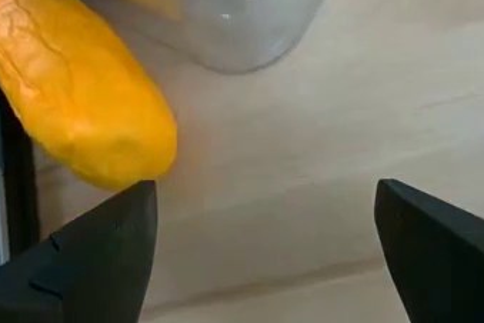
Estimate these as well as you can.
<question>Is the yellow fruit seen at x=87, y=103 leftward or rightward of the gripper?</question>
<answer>Left</answer>
